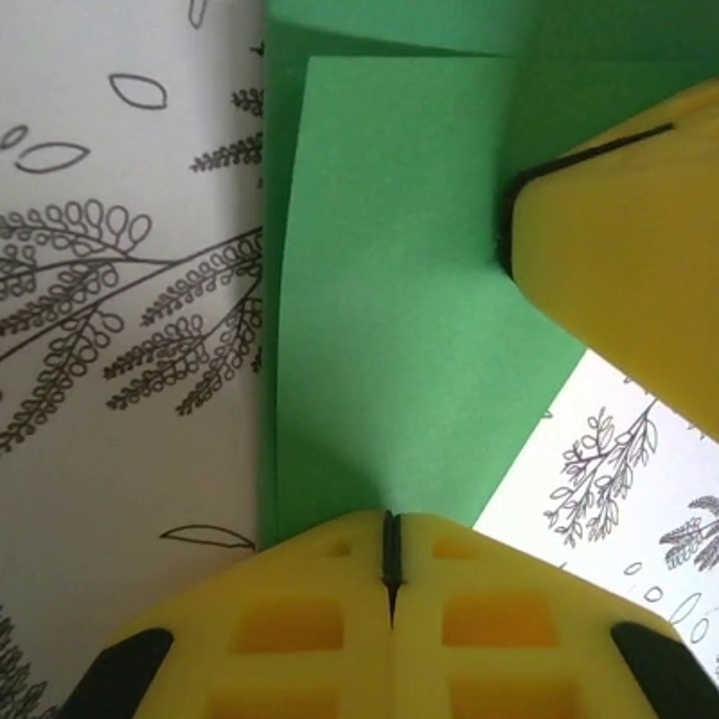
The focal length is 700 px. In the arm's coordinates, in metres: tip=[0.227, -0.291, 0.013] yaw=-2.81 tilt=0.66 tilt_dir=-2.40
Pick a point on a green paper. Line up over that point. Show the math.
Green paper: at (419, 371)
Spot straight below the gripper: (380, 541)
Offset right in the picture ≈ 0.005 m
Offset up in the picture ≈ 0.024 m
Picture right, in the arm's axes = (cos(yaw), sin(yaw)) = (cos(-2.81), sin(-2.81)) = (-0.946, -0.326)
Picture up, in the arm's axes = (-sin(yaw), cos(yaw)) = (0.326, -0.946)
Move = offset right × picture right + offset up × picture up = 0.005 × (-0.946, -0.326) + 0.024 × (0.326, -0.946) = (0.003, -0.024) m
Goal = tip + move = (0.227, -0.291) + (0.003, -0.024) = (0.230, -0.315) m
Length of the move = √(0.003² + (-0.024)²) = 0.024 m
Lined up to begin with (within 0.02 m)? 0.024 ≥ 0.02, so no
